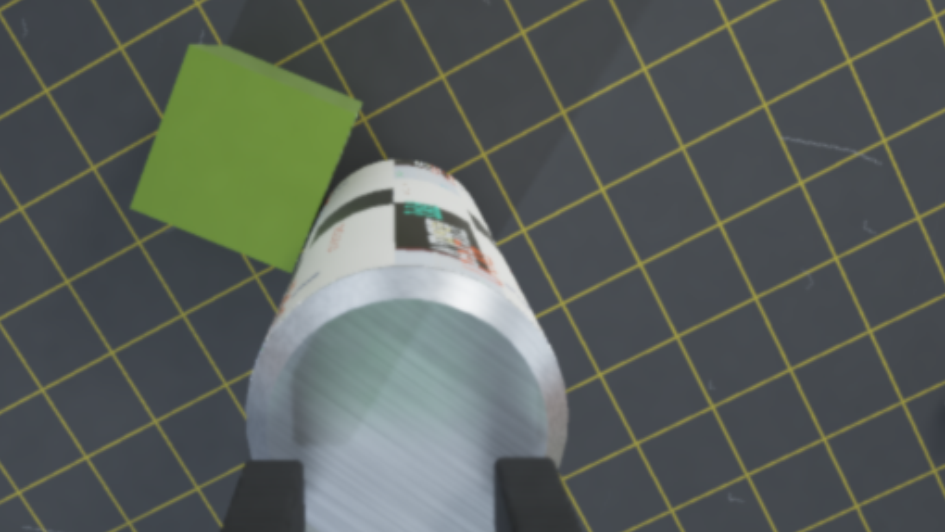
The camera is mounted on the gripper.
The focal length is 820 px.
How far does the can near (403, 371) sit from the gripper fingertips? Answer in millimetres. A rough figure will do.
about 19 mm
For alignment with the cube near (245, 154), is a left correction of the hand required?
yes
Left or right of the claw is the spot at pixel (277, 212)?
left
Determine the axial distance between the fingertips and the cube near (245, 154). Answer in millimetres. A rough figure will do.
about 93 mm
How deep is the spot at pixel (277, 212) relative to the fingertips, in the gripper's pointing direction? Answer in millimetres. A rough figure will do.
about 93 mm
